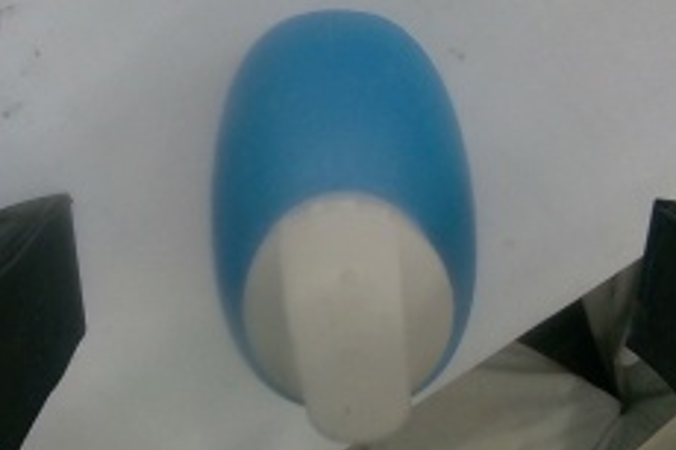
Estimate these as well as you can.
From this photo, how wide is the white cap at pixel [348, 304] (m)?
Something like 0.032 metres.
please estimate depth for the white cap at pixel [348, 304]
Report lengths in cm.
Looks like 8.9 centimetres.
